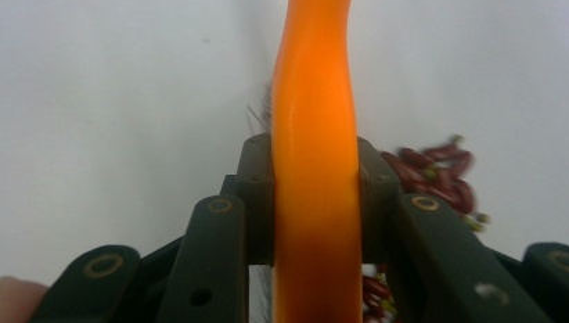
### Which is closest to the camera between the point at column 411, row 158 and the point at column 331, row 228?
The point at column 331, row 228.

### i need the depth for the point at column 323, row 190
7.7 cm.

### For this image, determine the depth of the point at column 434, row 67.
14.2 cm.

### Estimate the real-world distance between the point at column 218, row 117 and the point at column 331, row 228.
8.9 cm.

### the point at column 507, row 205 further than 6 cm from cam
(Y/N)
Y.

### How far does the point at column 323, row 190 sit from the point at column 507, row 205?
11.1 cm.

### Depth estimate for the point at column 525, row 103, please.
14.0 cm.

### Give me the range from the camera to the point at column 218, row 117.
14.4 cm.

